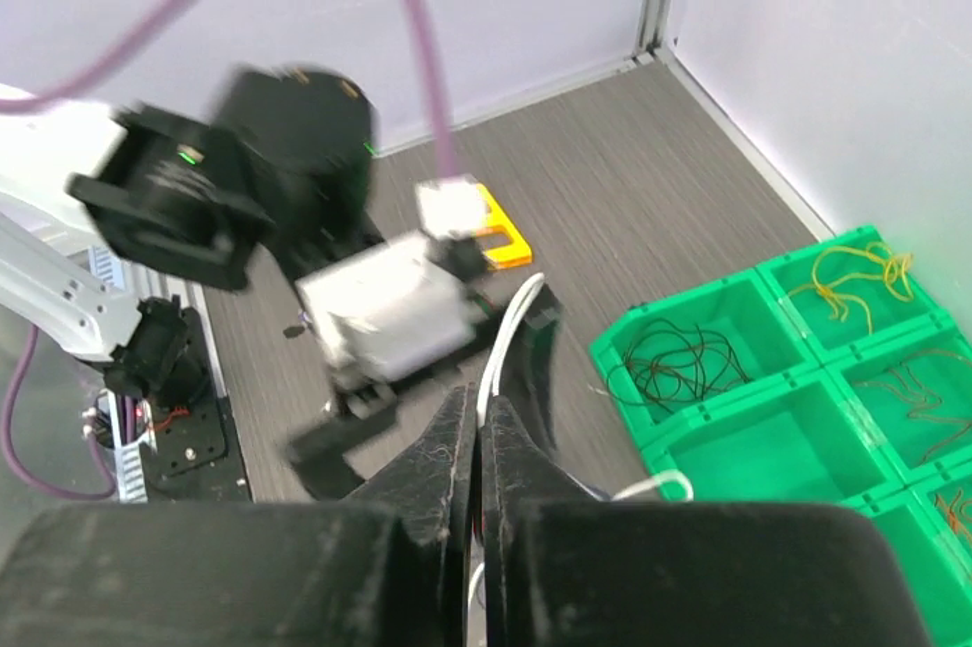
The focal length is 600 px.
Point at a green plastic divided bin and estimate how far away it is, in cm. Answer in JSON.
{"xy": [649, 365], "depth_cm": 65.0}
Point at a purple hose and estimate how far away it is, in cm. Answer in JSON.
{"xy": [25, 476], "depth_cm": 62.8}
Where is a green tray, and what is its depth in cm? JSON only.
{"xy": [965, 626], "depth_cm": 47.2}
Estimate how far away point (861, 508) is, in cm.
50.2
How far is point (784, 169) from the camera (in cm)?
76.9
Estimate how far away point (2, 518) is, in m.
0.617
